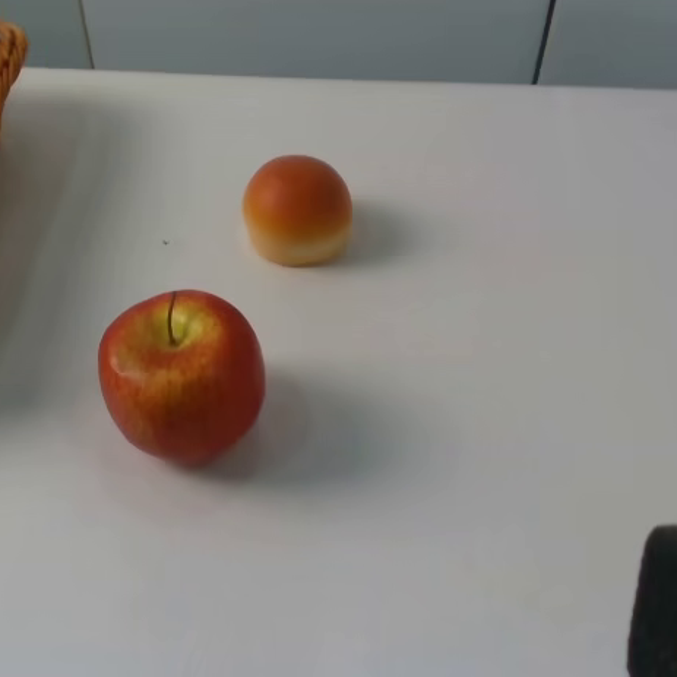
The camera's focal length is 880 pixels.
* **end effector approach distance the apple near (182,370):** 0.256 m
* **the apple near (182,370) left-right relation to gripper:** left
